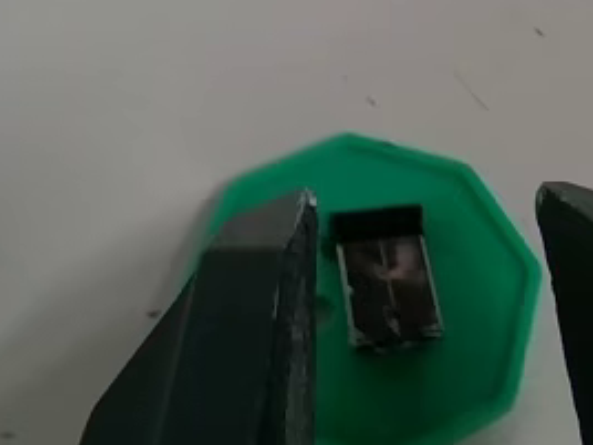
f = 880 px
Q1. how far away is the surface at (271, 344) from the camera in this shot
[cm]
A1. 6.8

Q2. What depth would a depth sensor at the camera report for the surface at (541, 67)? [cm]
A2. 13.9

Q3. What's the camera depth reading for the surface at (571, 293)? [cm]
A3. 9.0

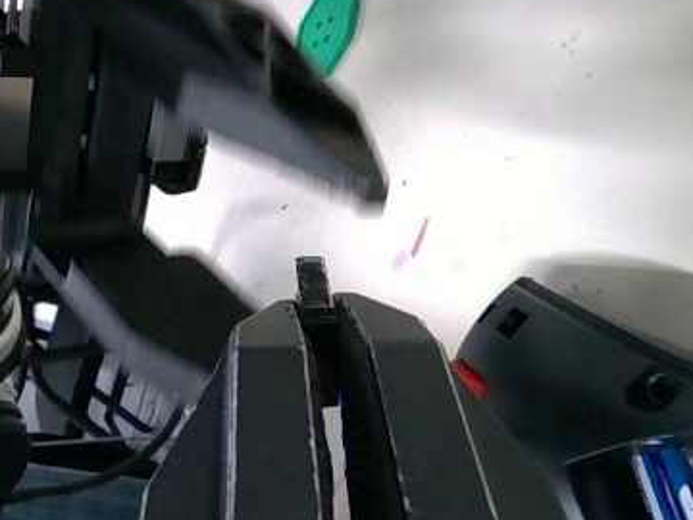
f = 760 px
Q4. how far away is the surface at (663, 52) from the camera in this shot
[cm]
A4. 19.8

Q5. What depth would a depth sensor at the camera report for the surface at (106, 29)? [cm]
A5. 13.3

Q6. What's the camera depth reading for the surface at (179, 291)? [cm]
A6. 14.8

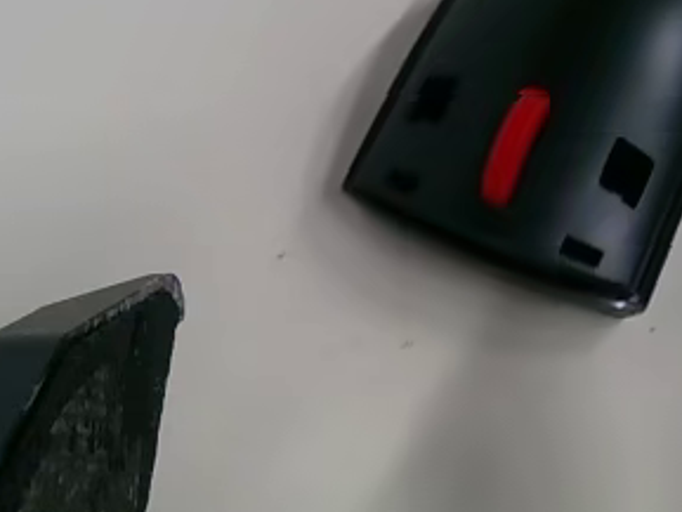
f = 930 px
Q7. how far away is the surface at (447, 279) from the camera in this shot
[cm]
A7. 16.5

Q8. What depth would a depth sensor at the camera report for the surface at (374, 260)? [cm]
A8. 16.8

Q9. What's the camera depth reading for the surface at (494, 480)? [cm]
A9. 14.1

